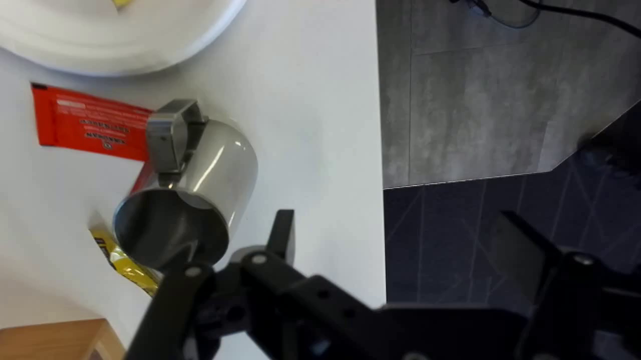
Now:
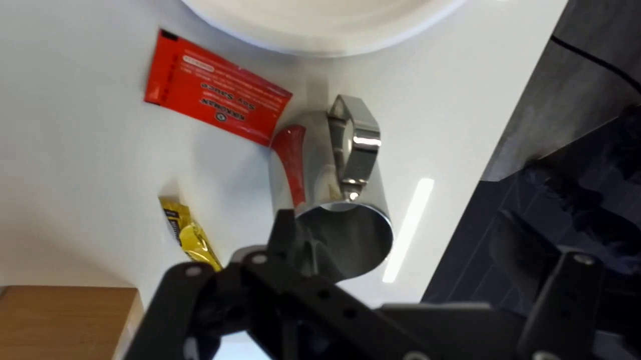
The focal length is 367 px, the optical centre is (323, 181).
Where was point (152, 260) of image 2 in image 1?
[107, 289]
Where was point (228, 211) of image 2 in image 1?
hidden
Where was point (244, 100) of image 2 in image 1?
[119, 126]
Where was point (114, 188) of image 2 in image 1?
[51, 226]
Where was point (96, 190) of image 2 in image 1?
[38, 231]
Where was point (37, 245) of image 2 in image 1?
[12, 288]
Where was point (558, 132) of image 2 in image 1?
[605, 104]
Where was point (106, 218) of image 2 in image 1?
[55, 255]
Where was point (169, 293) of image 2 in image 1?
on the gripper
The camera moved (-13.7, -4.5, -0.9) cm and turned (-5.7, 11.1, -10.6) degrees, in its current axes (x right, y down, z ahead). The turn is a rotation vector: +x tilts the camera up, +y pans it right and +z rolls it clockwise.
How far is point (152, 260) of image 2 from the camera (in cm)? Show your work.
Same point in image 1: (107, 289)
Lens distortion: small
Corrected for the turn = (107, 289) rotated by (5.7, -11.1, 10.6) degrees = (-12, 210)
Shift in x = -12 - 152 = -164 px
Pixels from centre = -12 - 323 = -335 px
Depth = (focal length * move right - pixels from centre * move ahead) / shift = (367 * (-13.7) - (-335) * (-0.9)) / (-164) = (-5027.9 - 301.5) / (-164) = -5329.4 / (-164) = 32.5 cm
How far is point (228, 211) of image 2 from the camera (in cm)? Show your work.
Same point in image 1: hidden, so can't triangulate
Depth: about 30.0 cm
